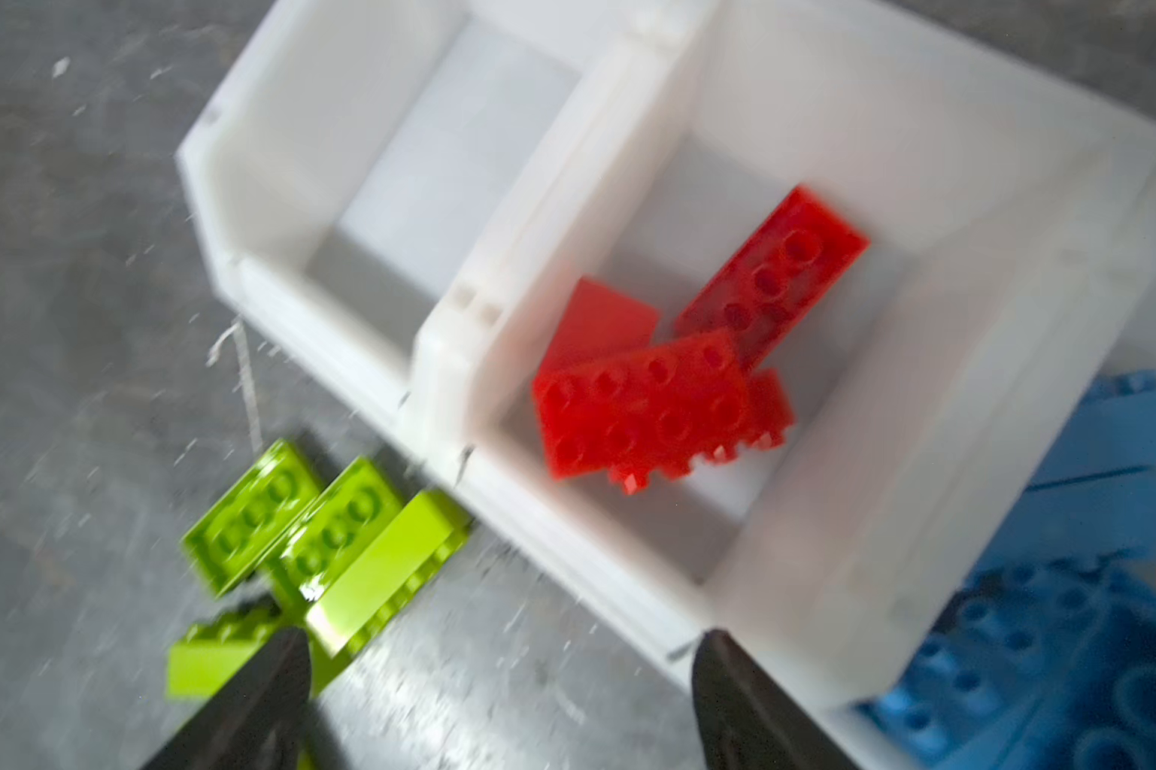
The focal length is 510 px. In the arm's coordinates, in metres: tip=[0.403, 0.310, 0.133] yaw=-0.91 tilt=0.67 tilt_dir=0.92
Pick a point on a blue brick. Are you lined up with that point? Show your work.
Blue brick: at (1099, 517)
Going straight down, the gripper lands at: (547, 561)
Offset right in the image ≈ 0.163 m
Offset up in the image ≈ 0.017 m
Image right, in the arm's axes = (cos(yaw), sin(yaw)) = (cos(-0.91), sin(-0.91)) = (0.614, -0.790)
Image up, in the arm's axes = (-sin(yaw), cos(yaw)) = (0.790, 0.614)
Move = offset right × image right + offset up × image up = 0.163 × (0.614, -0.790) + 0.017 × (0.790, 0.614) = (0.114, -0.118) m
New position = tip + move = (0.403, 0.310) + (0.114, -0.118) = (0.517, 0.192) m
Distance to move = √(0.114² + (-0.118)²) = 0.164 m
Lined up (within 0.02 m)? 0.164 ≥ 0.02, so no
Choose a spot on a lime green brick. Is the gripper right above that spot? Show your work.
Lime green brick: at (236, 536)
Going straight down, the gripper lands at: (547, 561)
Offset right in the image ≈ -0.143 m
Offset up in the image ≈ 0.001 m
Image right, in the arm's axes = (cos(yaw), sin(yaw)) = (cos(-0.91), sin(-0.91)) = (0.614, -0.790)
Image up, in the arm's axes = (-sin(yaw), cos(yaw)) = (0.790, 0.614)
Move = offset right × image right + offset up × image up = -0.143 × (0.614, -0.790) + 0.001 × (0.790, 0.614) = (-0.087, 0.114) m
New position = tip + move = (0.403, 0.310) + (-0.087, 0.114) = (0.316, 0.424) m
Distance to move = √((-0.087)² + 0.114²) = 0.143 m
Lined up (within 0.02 m)? 0.143 ≥ 0.02, so no
